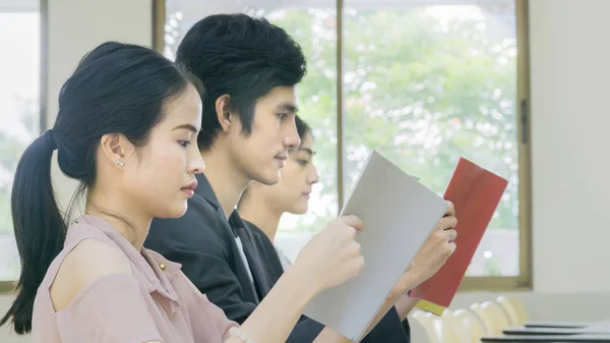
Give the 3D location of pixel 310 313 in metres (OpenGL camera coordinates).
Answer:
(0.01, -0.23, -1.57)

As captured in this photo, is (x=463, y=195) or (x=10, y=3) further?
(x=10, y=3)

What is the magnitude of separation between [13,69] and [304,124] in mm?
2616

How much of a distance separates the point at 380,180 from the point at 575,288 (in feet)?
13.7

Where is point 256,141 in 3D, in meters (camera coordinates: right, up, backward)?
(-0.10, 0.06, -2.03)

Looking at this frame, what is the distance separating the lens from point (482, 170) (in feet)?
7.07

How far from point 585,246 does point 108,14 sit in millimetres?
2972

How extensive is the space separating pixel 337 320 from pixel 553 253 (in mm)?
4079

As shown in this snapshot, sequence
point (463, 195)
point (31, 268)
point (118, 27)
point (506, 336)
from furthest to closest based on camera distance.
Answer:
1. point (118, 27)
2. point (506, 336)
3. point (463, 195)
4. point (31, 268)

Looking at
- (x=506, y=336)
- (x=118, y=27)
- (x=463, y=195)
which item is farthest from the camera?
(x=118, y=27)

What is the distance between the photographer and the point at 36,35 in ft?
18.0

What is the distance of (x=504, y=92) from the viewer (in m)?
5.54

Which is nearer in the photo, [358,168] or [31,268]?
[31,268]

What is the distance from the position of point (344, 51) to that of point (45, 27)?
5.57 ft

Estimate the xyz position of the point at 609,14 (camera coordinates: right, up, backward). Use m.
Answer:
(1.69, 0.87, -5.38)

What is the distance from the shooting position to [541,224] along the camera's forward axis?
17.8ft

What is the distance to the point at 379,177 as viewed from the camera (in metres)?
1.51

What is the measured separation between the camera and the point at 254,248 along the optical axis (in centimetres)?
227

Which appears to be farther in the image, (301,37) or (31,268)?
(301,37)

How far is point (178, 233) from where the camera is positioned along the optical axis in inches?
70.2

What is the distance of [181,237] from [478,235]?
2.53ft

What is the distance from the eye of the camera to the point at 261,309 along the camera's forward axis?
4.44 feet

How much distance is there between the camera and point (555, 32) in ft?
17.8
